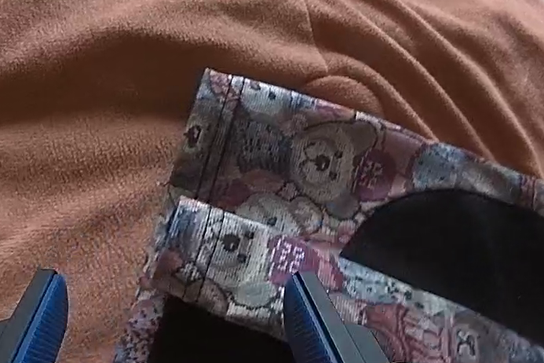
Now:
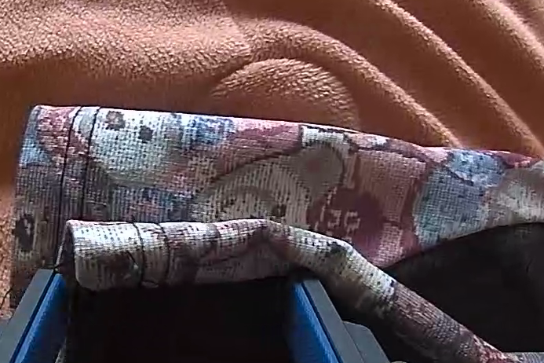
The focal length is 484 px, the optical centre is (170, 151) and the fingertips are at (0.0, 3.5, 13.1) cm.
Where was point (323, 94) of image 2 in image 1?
[366, 102]
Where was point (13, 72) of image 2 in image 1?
[187, 47]
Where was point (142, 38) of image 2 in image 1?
[267, 47]
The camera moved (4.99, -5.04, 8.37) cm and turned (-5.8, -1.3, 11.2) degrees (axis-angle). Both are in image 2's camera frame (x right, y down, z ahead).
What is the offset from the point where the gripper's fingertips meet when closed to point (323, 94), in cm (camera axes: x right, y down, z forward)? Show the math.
Match in image 1: (366, 102)
Lens distortion: too large to triangulate
Depth ≈ 14.1 cm
Right of the camera ≈ 4.7 cm
Down from the camera ≈ -1.7 cm
From the fingertips = (right, down, depth) - fingertips = (4.7, -1.7, 14.1) - (0.0, 3.5, 13.1) = (4.7, -5.2, 1.0) cm
Is that point where the fingertips would close? no
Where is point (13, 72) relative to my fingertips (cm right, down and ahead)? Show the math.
Match in image 1: (187, 47)
Lens distortion: small
With the camera's turn undone = (187, 47) rotated by (5.8, 1.3, -11.2) degrees = (173, -8)
Parallax in x = 173 - 13 = 160 px
Pixels from centre = 173 - 170 = 3 px
Depth = (focal length × move right - pixels from centre × move ahead) / parallax = (484 × 4.99 - 3 × 8.37) / 160 = (2415.16 - 25.11) / 160 = 2390.05 / 160 = 14.9 cm
Right of the camera ≈ -5.0 cm
Down from the camera ≈ -2.5 cm
From the fingertips = (right, down, depth) - fingertips = (-5.0, -2.5, 14.9) - (0.0, 3.5, 13.1) = (-5.0, -6.0, 1.8) cm
Is that point where the fingertips would close? no
